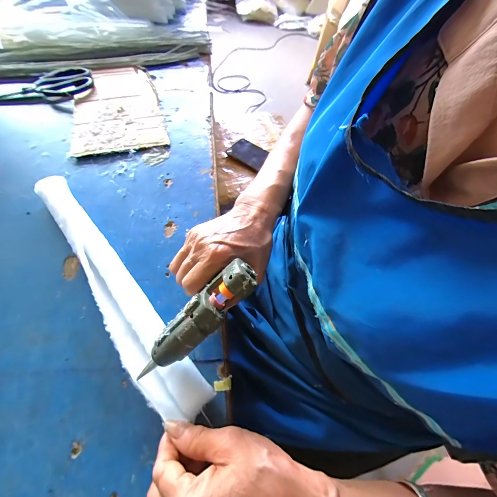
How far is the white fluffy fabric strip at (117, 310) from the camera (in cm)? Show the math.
Opposite edges: (34, 185), (196, 416)
True size ≈ 31.0 cm
Size in pixels = √((196 - 34)² + (416 - 185)²) = 282 px
Focal length ≈ 250 px
Distance from the camera = focal length × true size / size in pixels = 250 × 31.0 / 282 = 27.5 cm
